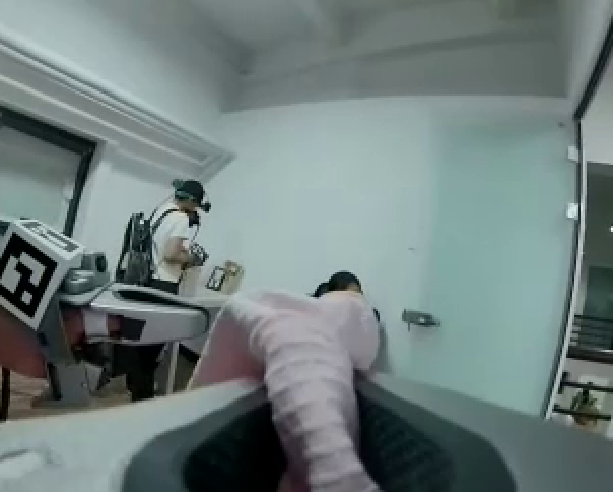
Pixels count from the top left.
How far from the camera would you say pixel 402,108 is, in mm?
The depth is 2071 millimeters.
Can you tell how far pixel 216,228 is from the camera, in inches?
I'd estimate 116.8 inches.
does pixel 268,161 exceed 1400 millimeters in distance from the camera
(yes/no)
yes
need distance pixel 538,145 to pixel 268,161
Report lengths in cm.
It's about 214.6 centimeters.
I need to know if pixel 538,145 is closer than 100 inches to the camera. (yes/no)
yes
